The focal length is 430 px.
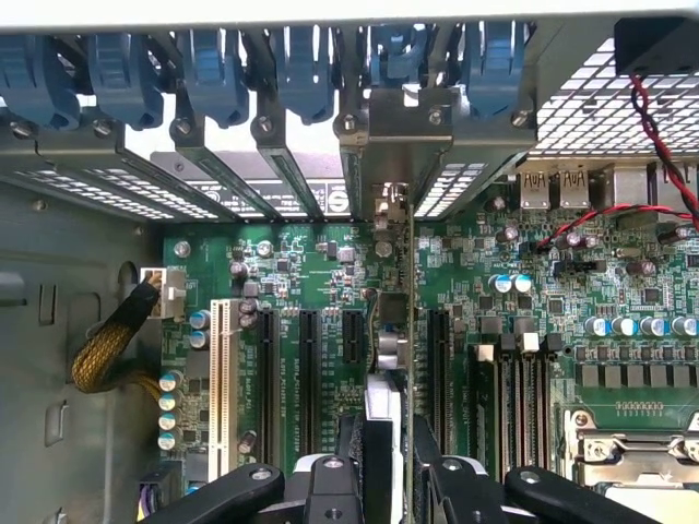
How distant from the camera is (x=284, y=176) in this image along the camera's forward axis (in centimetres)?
13.3

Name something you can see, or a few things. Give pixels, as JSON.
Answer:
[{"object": "gpu", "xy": [409, 360]}]

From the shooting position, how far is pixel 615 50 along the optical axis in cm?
8.6

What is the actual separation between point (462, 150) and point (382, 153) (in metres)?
0.020

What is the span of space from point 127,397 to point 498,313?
0.585 feet

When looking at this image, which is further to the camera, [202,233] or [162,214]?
[202,233]

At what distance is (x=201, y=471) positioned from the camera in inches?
8.03

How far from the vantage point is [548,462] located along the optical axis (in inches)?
7.87

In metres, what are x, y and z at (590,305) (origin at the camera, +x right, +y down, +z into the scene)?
(0.117, 0.018, 0.206)

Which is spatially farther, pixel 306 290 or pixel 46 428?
pixel 306 290

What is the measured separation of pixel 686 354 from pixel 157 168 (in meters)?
0.241

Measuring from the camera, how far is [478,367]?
0.641 feet

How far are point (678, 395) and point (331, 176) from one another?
0.646 ft

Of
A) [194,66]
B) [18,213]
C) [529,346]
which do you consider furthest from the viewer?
[529,346]

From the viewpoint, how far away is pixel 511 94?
0.302 ft

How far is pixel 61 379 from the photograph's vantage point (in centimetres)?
15.5

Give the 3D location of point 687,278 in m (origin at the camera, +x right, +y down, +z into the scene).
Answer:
(0.164, 0.006, 0.205)

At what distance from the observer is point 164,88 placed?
0.102m
